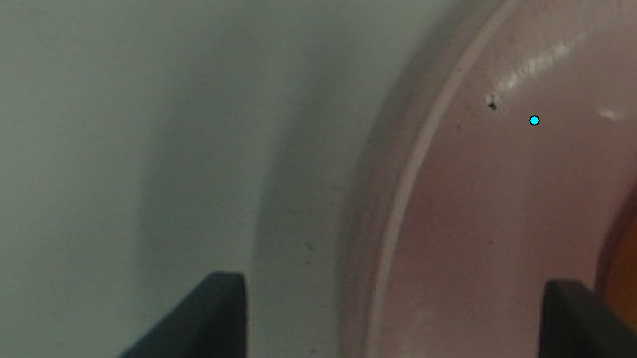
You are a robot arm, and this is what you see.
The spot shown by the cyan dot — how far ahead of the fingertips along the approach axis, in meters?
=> Close to 0.082m.
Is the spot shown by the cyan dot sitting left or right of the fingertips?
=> The answer is right.
